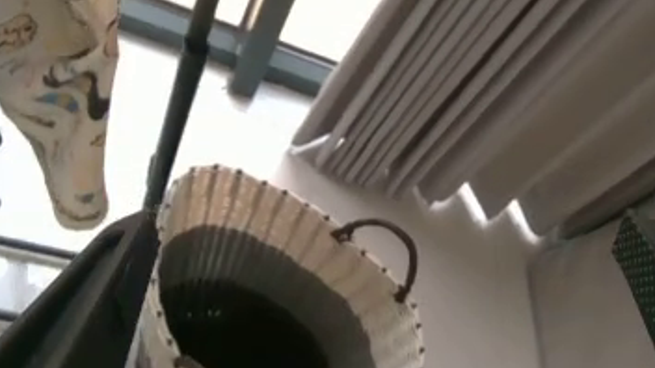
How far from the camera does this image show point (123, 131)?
4.554ft

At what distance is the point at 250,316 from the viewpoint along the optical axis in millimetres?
1219

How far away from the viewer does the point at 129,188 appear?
1.31 meters

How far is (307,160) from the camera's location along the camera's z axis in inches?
65.91
